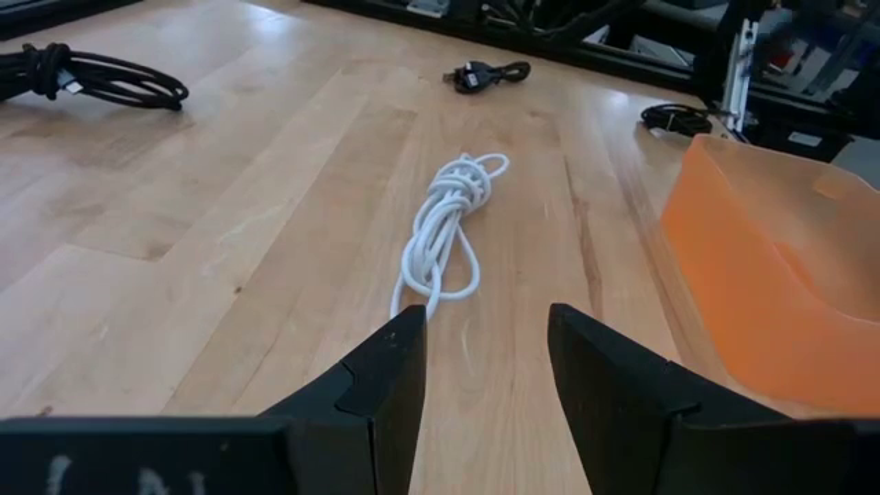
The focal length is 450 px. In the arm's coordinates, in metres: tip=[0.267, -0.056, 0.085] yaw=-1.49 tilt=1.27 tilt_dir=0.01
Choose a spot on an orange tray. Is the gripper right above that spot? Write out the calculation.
Orange tray: pixel (802, 344)
Spot straight below the gripper: below the image
Error right in the image ≈ 0.172 m
Error up in the image ≈ 0.062 m
Image right, in the arm's axes = (cos(yaw), sin(yaw)) = (cos(-1.49), sin(-1.49)) = (0.081, -0.997)
Image up, in the arm's axes = (-sin(yaw), cos(yaw)) = (0.997, 0.081)
Move = error right * image right + error up * image up = 0.172 * (0.081, -0.997) + 0.062 * (0.997, 0.081) = (0.076, -0.166) m
Goal = tip + move = (0.267, -0.056) + (0.076, -0.166) = (0.343, -0.222) m
Distance to move = sqrt(0.076^2 + (-0.166)^2) = 0.183 m
Lined up (within 0.02 m)? 0.183 >= 0.02, so no
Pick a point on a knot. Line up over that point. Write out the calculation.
Knot: pixel (44, 61)
Spot straight below the gripper: below the image
Error right in the image ≈ -0.264 m
Error up in the image ≈ 0.227 m
Image right, in the arm's axes = (cos(yaw), sin(yaw)) = (cos(-1.49), sin(-1.49)) = (0.081, -0.997)
Image up, in the arm's axes = (-sin(yaw), cos(yaw)) = (0.997, 0.081)
Move = error right * image right + error up * image up = -0.264 * (0.081, -0.997) + 0.227 * (0.997, 0.081) = (0.205, 0.282) m
Goal = tip + move = (0.267, -0.056) + (0.205, 0.282) = (0.472, 0.226) m
Distance to move = sqrt(0.205^2 + 0.282^2) = 0.349 m
Already lined up (within 0.02 m)? 0.349 >= 0.02, so no
